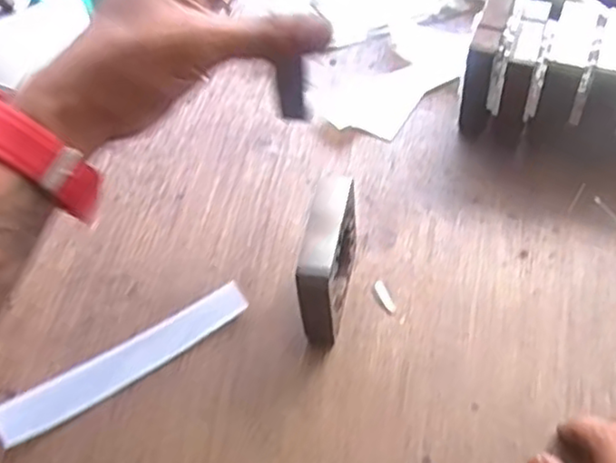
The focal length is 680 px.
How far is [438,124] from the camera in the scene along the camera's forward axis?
0.52 m

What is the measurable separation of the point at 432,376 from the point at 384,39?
311 mm

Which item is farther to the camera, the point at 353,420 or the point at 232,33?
the point at 353,420

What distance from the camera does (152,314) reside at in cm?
43.5

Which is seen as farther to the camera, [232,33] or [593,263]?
[593,263]

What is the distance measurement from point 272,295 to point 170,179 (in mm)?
131

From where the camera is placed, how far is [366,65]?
0.56 metres

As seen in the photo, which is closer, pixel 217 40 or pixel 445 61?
pixel 217 40

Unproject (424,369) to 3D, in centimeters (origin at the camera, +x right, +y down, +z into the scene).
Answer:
(6.9, 8.3, 39.6)

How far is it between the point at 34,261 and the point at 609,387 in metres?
0.37

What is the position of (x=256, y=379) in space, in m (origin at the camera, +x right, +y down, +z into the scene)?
(-0.030, 0.088, 0.403)

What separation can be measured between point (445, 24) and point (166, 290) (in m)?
0.33

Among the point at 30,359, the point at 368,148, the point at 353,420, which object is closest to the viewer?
the point at 353,420

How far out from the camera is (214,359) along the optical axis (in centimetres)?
41.5

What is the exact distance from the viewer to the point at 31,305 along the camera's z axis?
0.45 metres

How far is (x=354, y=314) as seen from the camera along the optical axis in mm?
426

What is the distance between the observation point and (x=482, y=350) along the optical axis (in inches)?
15.73

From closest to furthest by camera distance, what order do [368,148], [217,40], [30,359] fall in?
[217,40], [30,359], [368,148]

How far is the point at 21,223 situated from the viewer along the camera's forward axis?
0.31m

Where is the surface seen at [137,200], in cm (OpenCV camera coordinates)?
(-12.1, -2.2, 49.5)

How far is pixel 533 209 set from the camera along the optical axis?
46.0 cm

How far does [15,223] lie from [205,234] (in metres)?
0.18
